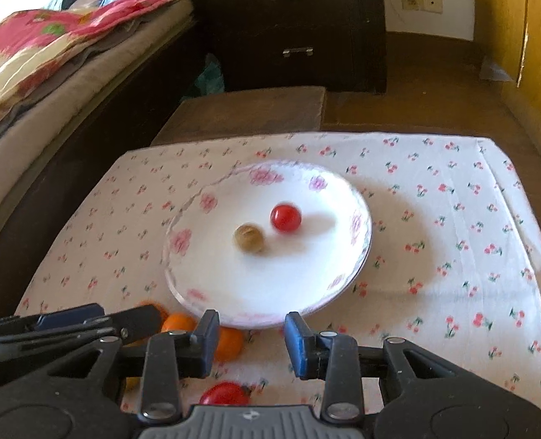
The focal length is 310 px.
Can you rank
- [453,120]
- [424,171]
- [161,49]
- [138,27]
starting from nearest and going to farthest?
[424,171] < [138,27] < [161,49] < [453,120]

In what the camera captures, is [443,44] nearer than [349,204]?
No

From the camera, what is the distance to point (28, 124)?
13.19 inches

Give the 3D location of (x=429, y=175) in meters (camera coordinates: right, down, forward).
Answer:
(0.176, -0.051, 0.312)

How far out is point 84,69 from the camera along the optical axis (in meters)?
0.438

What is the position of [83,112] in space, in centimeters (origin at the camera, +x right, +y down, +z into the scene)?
(-32.5, -19.8, 45.6)

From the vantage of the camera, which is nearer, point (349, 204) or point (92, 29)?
point (349, 204)

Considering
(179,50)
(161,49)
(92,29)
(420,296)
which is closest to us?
(420,296)

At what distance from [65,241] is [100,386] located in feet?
1.221

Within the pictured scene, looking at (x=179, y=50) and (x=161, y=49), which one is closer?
(x=161, y=49)

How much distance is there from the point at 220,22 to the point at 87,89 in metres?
0.557

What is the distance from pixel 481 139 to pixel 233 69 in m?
0.811

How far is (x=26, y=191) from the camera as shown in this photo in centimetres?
35.3

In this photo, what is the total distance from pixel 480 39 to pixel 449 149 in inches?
41.95

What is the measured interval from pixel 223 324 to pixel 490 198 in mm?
293

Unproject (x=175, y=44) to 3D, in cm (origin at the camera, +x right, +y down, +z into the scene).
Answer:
(-23.9, -46.6, 70.4)

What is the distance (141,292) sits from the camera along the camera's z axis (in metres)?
0.278

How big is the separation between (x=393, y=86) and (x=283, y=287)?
3.165 feet

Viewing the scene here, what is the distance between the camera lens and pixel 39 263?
0.347m

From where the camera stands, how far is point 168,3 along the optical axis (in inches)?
26.18

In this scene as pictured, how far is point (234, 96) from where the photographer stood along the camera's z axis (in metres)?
0.529

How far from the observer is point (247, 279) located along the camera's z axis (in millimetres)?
264

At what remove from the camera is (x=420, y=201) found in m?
0.292
